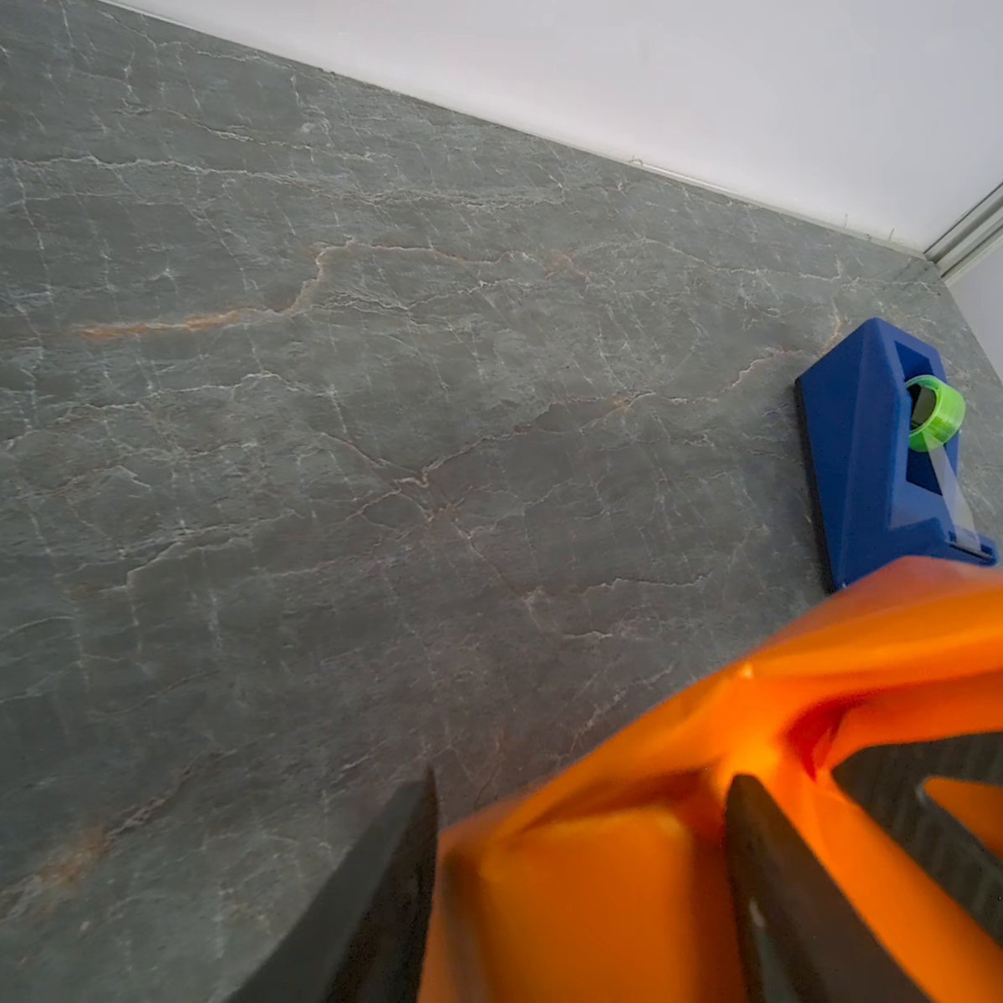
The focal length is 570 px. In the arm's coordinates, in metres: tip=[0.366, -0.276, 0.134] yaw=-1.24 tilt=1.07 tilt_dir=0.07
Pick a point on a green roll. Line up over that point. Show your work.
Green roll: at (937, 402)
Going straight down, the gripper lands at: (561, 821)
Error right in the image ≈ 0.251 m
Error up in the image ≈ 0.197 m
Image right, in the arm's axes = (cos(yaw), sin(yaw)) = (cos(-1.24), sin(-1.24)) = (0.325, -0.946)
Image up, in the arm's axes = (-sin(yaw), cos(yaw)) = (0.946, 0.325)
Move = error right · image right + error up · image up = 0.251 · (0.325, -0.946) + 0.197 · (0.946, 0.325) = (0.268, -0.173) m
New position = tip + move = (0.366, -0.276) + (0.268, -0.173) = (0.634, -0.449) m
Distance to move = √(0.268² + (-0.173)²) = 0.319 m
Already lined up (within 0.02 m)? 0.319 ≥ 0.02, so no
